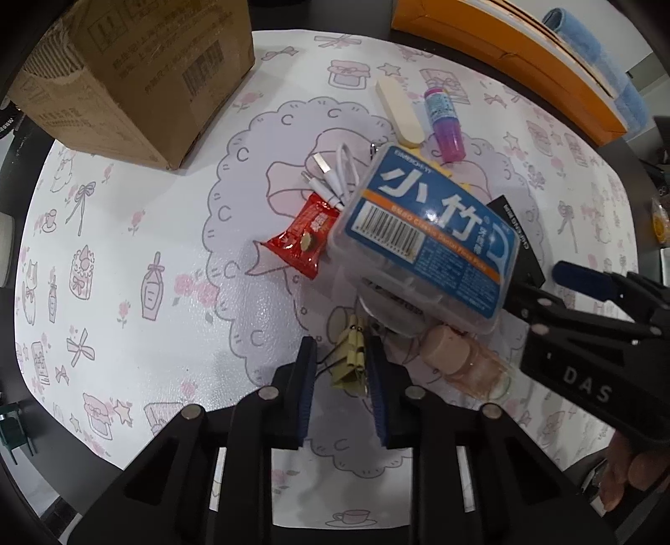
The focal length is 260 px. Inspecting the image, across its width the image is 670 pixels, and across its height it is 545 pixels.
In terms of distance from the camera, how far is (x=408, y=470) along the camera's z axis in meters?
0.126

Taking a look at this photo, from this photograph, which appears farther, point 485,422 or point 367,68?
point 367,68

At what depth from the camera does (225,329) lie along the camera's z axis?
12.5 cm

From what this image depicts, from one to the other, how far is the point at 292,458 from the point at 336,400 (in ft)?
0.155

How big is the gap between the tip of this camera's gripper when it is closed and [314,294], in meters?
0.029

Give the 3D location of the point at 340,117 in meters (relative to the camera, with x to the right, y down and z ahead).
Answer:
(0.000, -0.102, 0.142)

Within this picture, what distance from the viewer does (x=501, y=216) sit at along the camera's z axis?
13.6 centimetres

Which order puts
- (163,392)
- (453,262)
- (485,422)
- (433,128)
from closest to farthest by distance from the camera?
(485,422), (453,262), (163,392), (433,128)

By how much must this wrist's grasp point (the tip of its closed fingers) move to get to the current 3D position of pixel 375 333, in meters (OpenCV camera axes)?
(0.018, -0.006, 0.000)

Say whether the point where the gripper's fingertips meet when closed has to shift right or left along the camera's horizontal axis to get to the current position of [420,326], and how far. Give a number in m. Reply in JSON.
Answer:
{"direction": "right", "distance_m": 0.038}

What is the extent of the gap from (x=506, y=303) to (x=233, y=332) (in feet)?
0.467

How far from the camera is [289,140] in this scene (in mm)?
137

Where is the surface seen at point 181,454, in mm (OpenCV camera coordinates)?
(-44, 48, 48)

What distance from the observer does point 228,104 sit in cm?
13.6

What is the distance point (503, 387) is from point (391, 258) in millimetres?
101

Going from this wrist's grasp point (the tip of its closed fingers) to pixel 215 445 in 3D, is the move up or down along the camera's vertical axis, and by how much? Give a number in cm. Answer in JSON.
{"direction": "down", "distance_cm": 2.1}

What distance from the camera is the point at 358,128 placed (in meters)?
0.142

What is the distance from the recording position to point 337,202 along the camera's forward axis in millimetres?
128

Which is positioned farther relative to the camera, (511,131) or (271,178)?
(511,131)

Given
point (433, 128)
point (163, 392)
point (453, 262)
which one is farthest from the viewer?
point (433, 128)

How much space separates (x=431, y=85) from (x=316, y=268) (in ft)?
0.574

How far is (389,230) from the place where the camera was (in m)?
0.093

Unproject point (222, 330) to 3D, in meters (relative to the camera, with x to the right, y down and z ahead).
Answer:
(-0.063, 0.028, 0.124)

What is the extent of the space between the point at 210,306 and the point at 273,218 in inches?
2.30

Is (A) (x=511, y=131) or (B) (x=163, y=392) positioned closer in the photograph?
(B) (x=163, y=392)

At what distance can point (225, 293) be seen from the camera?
12.6 cm

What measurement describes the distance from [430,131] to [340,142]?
0.065 meters
